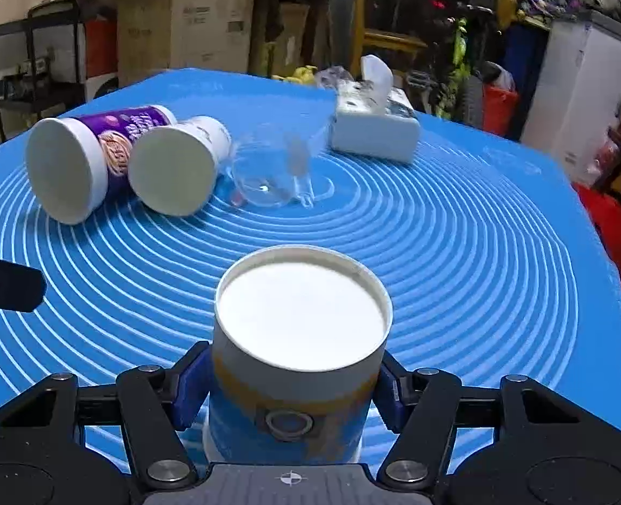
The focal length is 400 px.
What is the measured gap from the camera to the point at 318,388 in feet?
0.30

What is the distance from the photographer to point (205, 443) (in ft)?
0.43

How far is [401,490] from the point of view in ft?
0.18

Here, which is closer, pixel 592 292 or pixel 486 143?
pixel 592 292

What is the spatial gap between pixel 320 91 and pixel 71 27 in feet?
2.89

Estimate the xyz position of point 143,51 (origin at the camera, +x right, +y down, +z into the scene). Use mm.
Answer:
(-474, -587, 992)

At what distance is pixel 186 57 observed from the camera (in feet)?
3.35

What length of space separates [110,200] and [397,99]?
12.89 inches

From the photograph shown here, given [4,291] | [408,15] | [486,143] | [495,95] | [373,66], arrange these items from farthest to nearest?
[408,15] → [495,95] → [486,143] → [373,66] → [4,291]

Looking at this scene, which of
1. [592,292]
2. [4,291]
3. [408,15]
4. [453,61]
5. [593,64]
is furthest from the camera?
[408,15]

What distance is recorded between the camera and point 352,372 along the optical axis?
92 mm

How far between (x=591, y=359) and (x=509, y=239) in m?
0.14

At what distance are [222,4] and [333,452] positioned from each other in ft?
4.16

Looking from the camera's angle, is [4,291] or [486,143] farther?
[486,143]

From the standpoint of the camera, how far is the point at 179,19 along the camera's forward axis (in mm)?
927

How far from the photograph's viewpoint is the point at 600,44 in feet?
3.14

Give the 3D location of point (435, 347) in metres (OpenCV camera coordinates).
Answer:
(0.071, 0.053, 0.216)

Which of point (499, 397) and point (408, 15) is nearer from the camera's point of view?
point (499, 397)

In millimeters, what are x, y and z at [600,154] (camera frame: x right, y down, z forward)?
(980, -332, 1076)

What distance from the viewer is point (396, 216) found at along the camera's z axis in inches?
12.75

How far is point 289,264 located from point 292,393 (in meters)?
0.04

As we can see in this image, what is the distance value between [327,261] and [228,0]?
4.086ft

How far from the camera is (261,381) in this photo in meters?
0.09
